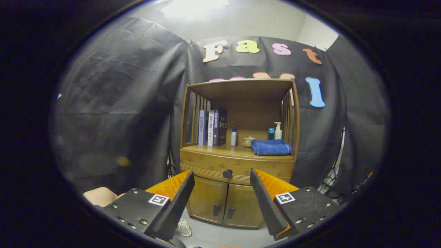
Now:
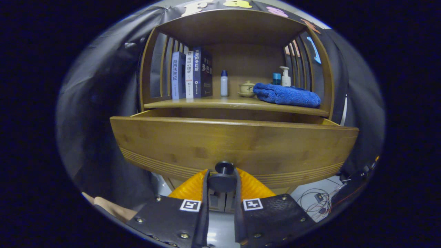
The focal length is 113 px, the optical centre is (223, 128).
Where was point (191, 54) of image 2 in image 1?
[212, 113]
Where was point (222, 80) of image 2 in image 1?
[232, 134]
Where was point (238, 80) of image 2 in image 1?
[244, 133]
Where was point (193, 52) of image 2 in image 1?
[214, 112]
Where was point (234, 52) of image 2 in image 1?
[243, 109]
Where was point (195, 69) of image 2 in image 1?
[214, 126]
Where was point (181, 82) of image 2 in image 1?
[205, 133]
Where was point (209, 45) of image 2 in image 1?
[225, 101]
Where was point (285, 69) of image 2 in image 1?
[278, 124]
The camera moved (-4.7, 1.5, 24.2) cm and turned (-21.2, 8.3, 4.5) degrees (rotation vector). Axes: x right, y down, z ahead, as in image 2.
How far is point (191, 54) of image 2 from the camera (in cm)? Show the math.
Same point in image 1: (212, 113)
Lens distortion: too large to triangulate
Depth ≈ 35.8 cm
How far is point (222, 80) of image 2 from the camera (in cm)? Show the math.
Same point in image 1: (232, 134)
Lens distortion: too large to triangulate
Depth ≈ 44.5 cm
